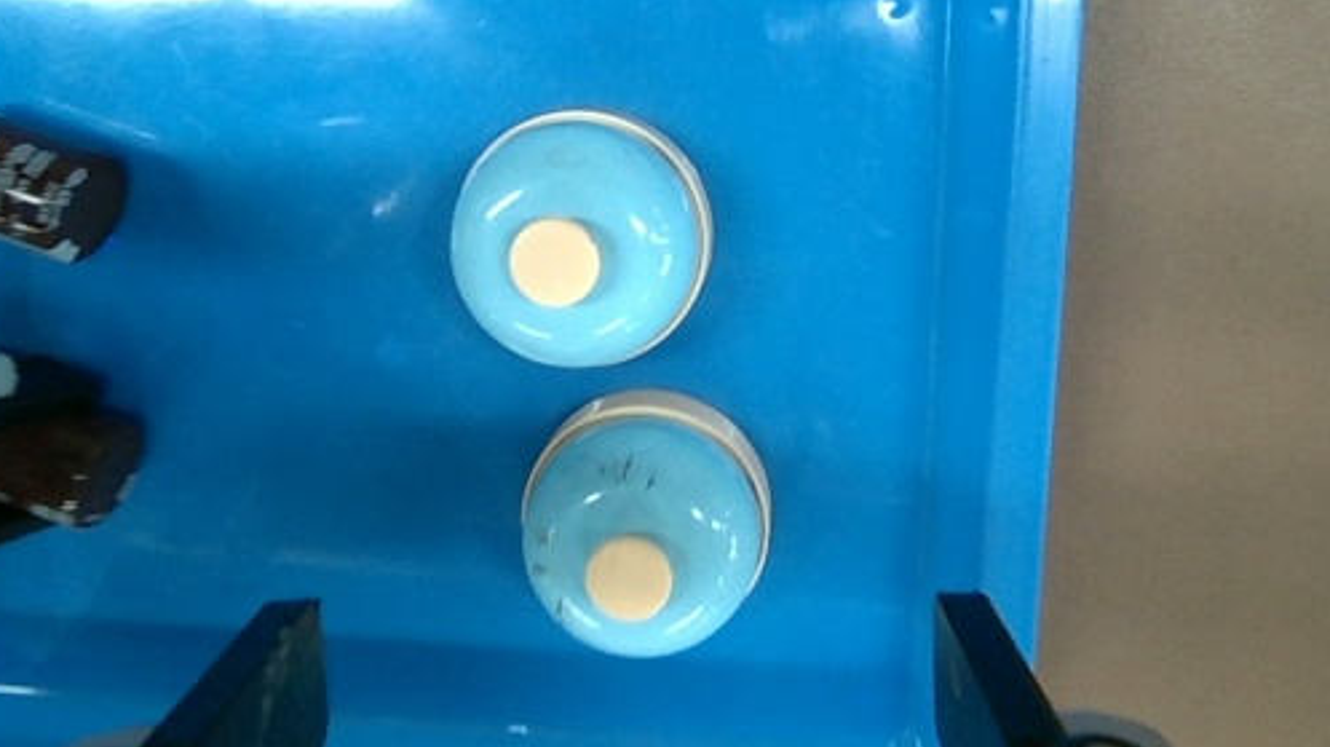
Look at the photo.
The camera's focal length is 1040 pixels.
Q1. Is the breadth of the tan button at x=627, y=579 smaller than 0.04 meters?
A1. yep

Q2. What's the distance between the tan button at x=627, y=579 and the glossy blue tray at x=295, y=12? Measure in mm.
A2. 165

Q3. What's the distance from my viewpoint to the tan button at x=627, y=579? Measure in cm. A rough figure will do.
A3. 24

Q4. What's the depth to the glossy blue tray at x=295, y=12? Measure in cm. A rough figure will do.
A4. 27

